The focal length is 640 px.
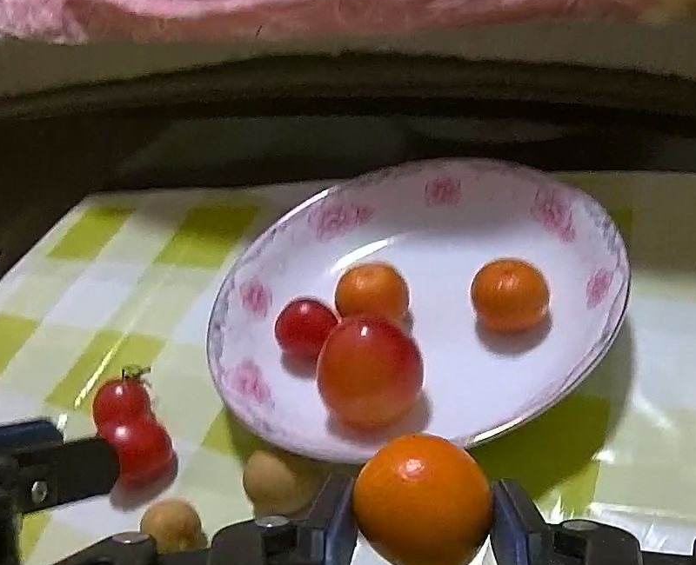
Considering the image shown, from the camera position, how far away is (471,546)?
124 millimetres

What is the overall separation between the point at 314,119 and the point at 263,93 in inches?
1.91

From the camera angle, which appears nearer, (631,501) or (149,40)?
(631,501)

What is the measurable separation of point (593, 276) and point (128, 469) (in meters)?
0.212

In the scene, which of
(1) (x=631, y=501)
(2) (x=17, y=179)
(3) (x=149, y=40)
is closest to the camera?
(1) (x=631, y=501)

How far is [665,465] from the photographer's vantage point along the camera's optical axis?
207mm

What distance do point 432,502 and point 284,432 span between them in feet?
0.398

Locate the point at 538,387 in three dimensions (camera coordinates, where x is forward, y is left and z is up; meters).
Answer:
(0.236, -0.072, -0.039)

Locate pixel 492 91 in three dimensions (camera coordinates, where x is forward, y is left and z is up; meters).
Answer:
(0.327, -0.074, 0.101)

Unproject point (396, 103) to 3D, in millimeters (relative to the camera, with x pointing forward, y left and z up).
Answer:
(355, -25, 101)

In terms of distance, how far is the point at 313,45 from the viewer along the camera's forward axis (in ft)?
1.147

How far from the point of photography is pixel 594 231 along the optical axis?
0.268 m

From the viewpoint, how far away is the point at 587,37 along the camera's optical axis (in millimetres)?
278

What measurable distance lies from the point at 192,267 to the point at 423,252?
0.143m

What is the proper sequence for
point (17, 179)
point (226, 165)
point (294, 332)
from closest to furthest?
point (294, 332)
point (226, 165)
point (17, 179)

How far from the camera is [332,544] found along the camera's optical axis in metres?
0.101

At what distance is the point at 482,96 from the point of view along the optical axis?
13.04 inches

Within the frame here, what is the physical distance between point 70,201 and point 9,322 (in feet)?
0.598

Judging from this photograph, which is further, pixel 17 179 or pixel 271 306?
pixel 17 179

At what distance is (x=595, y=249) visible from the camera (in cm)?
26.4

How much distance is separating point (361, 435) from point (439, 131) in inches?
6.98

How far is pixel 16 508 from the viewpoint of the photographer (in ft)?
0.423
